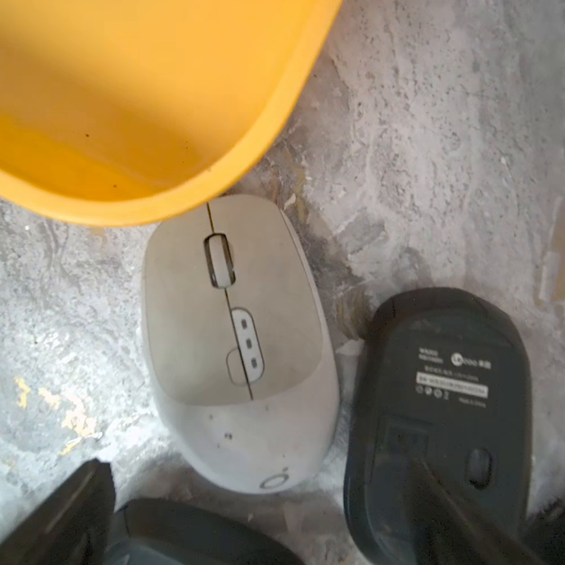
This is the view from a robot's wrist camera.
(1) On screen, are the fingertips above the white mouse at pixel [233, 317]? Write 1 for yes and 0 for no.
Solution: 0.
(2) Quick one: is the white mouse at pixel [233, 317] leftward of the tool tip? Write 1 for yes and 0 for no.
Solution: 1
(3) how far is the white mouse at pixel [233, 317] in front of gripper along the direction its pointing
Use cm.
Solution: 4.0 cm ahead.
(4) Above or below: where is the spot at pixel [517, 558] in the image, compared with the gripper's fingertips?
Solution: In the image, the spot at pixel [517, 558] is below the gripper's fingertips.
